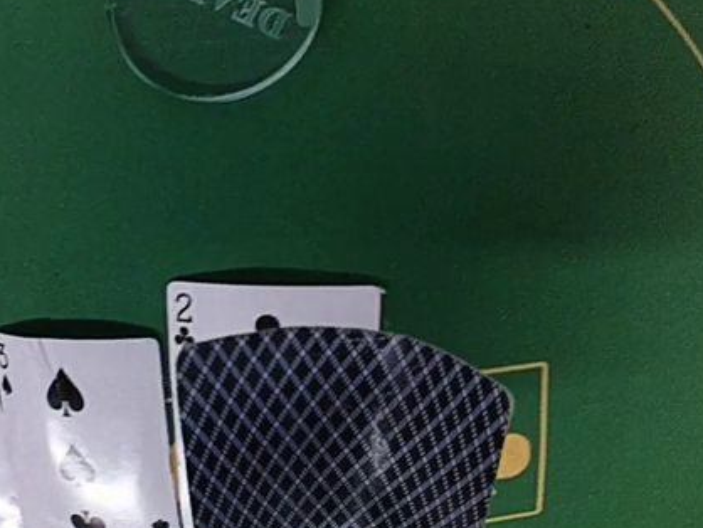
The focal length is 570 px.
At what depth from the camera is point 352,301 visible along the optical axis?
158 millimetres

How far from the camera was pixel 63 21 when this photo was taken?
145mm

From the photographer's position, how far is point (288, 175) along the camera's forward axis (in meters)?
0.154

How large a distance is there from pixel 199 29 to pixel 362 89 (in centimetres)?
4.8

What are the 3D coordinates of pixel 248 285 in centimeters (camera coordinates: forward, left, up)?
(15.9, 2.9, -0.6)

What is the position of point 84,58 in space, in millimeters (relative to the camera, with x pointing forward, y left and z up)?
(147, 76, 60)

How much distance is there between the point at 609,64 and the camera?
0.503 feet

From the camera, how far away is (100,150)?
0.495ft

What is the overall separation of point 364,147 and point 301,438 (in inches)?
3.62

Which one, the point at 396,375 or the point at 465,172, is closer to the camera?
the point at 396,375

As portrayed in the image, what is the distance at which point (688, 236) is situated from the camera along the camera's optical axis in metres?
0.162

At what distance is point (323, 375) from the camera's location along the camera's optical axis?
0.277 feet

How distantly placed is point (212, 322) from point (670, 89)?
15.6 centimetres

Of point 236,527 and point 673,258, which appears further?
point 673,258

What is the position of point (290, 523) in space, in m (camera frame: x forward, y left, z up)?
(0.083, 0.009, -0.040)

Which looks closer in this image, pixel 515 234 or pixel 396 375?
pixel 396 375

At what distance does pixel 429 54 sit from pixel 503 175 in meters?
0.039

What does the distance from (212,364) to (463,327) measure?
9.7cm

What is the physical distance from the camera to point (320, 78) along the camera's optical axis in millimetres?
151

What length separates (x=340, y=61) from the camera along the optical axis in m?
0.150

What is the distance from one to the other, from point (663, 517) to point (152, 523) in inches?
7.20
